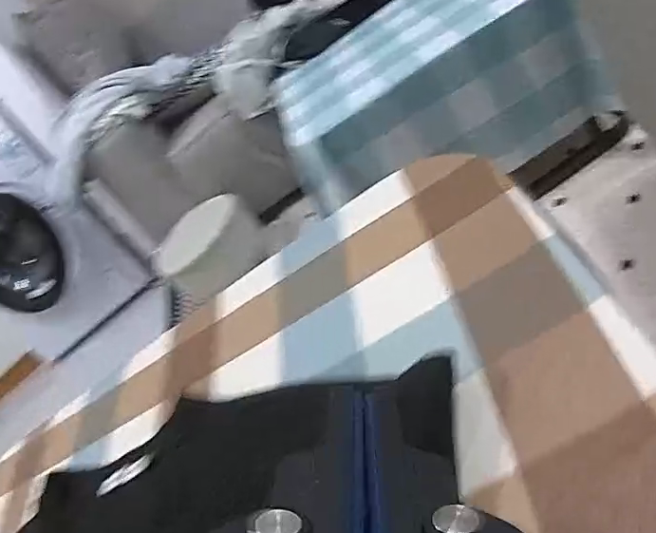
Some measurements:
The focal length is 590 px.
Between point (534, 2) and point (394, 292), the lens is nearest to point (394, 292).
Point (470, 253) has a depth from the camera of three hundred sixty-three millimetres.
The distance between the lens and point (484, 180) is four hundred twelve millimetres.
Point (142, 275) is at a depth of two thousand one hundred eighty-six millimetres.
Along the camera's viewing axis, point (218, 153) is one thousand seven hundred fifty-two millimetres out.
